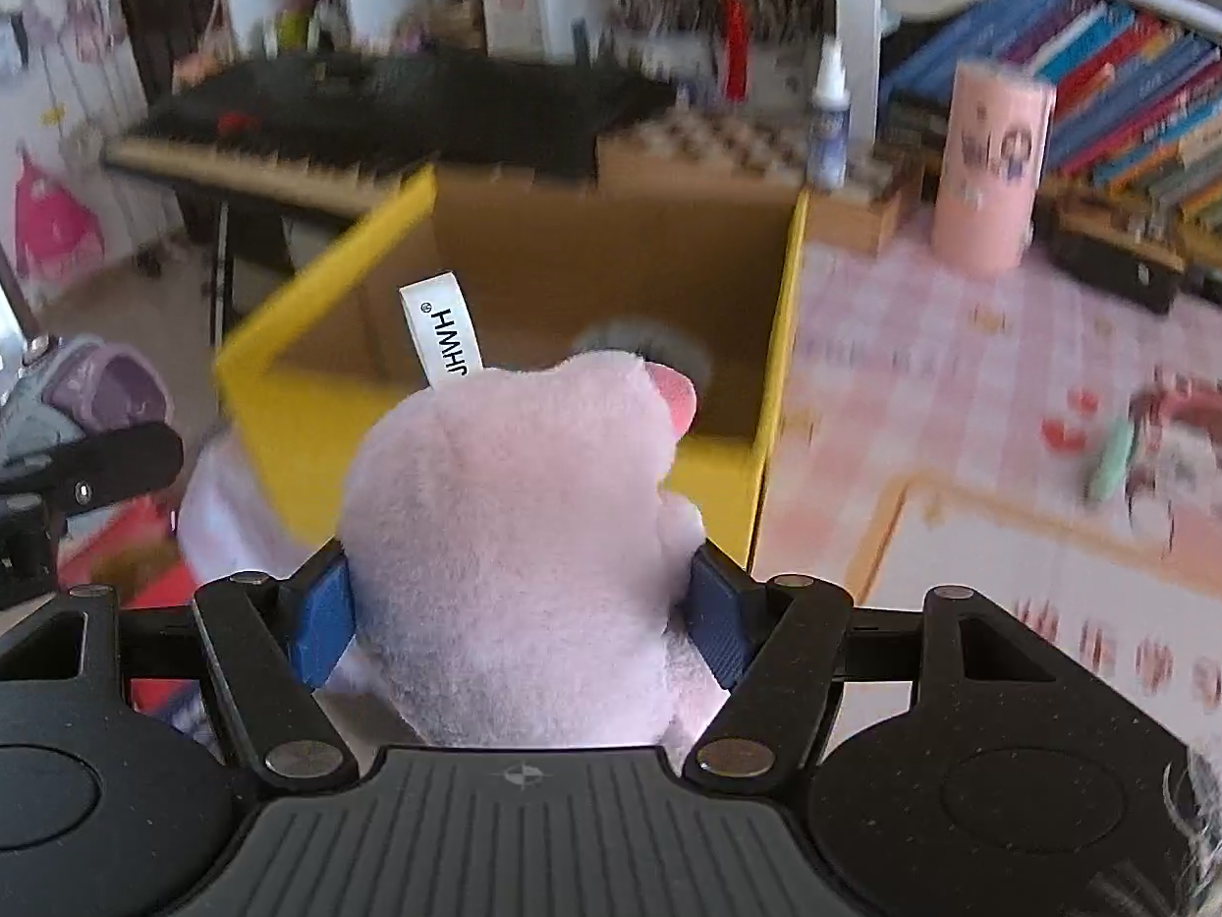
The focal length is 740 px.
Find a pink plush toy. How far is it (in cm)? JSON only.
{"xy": [527, 554], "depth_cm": 10.7}
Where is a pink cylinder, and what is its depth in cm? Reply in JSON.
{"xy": [986, 160], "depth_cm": 45.1}
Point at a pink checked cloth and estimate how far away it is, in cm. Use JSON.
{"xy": [986, 347], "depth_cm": 43.1}
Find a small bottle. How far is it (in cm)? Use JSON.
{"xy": [829, 115], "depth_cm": 51.6}
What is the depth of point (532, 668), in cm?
10.2
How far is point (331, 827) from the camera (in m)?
0.047
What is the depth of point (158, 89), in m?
2.108
